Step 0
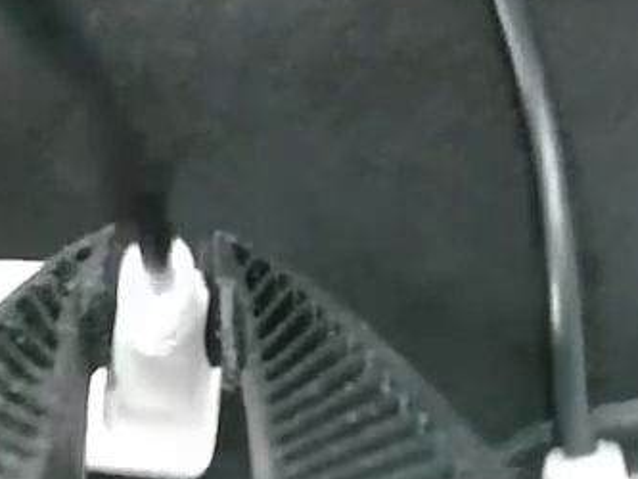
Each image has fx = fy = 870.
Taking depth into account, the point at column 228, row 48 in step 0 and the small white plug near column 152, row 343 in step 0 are 5.5 centimetres apart.
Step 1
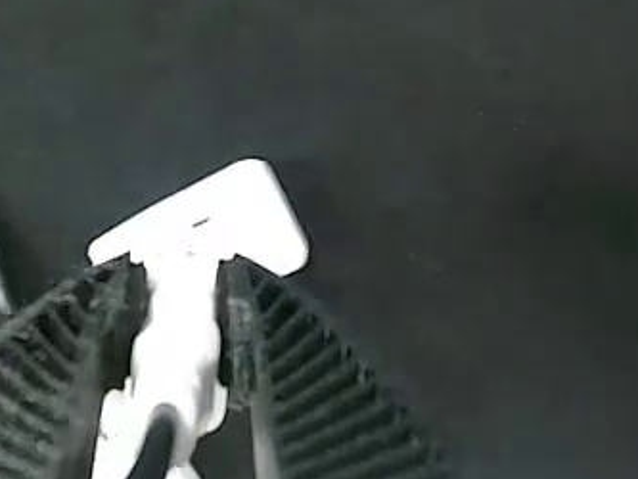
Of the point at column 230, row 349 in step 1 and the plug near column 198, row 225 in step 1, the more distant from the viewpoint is the plug near column 198, row 225 in step 1.
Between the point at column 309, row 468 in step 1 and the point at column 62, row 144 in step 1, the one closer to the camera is the point at column 309, row 468 in step 1.
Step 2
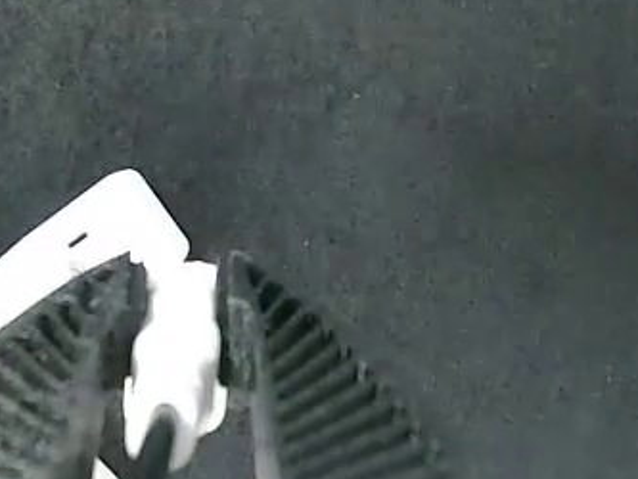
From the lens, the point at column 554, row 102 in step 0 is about 14.7 centimetres away.
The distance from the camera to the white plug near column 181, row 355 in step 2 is 12.0 centimetres.
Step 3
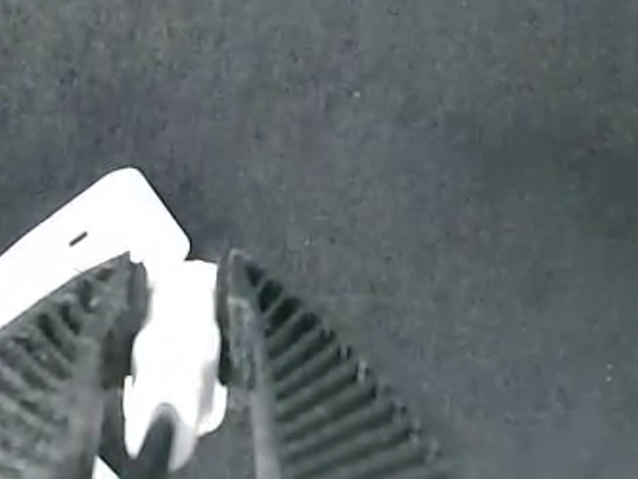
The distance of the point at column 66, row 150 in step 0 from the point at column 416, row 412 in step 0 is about 8.4 centimetres.
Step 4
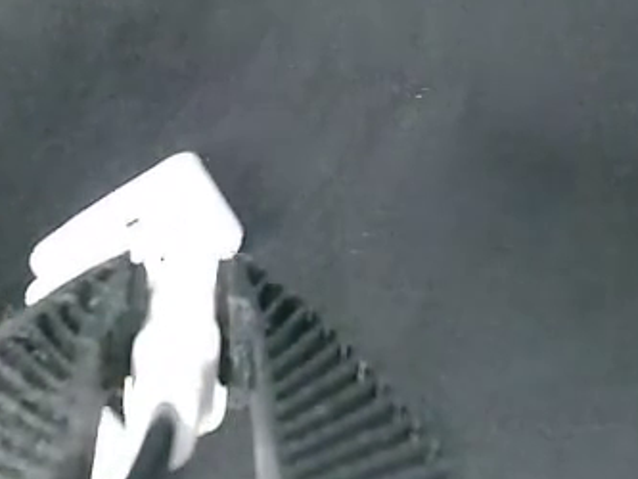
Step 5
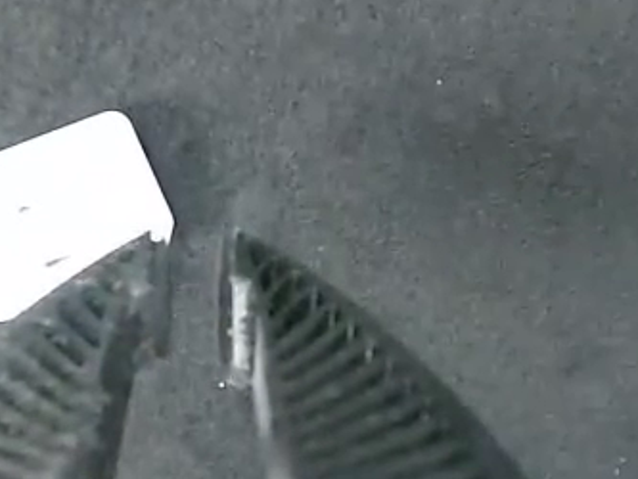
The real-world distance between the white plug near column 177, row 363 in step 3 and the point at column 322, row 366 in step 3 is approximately 2.3 centimetres.
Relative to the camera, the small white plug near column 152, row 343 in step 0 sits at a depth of 12.0 centimetres.
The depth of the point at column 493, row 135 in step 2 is 23.9 centimetres.
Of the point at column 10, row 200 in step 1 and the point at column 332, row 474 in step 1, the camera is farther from the point at column 10, row 200 in step 1.
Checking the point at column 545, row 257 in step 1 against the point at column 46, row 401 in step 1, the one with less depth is the point at column 46, row 401 in step 1.
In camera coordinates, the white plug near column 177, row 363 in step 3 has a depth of 11.8 centimetres.
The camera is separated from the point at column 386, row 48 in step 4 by 23.6 centimetres.
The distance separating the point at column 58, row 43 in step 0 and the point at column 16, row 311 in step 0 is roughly 6.0 centimetres.
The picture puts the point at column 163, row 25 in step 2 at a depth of 23.4 centimetres.
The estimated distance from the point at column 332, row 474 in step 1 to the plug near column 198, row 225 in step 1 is 13.0 centimetres.
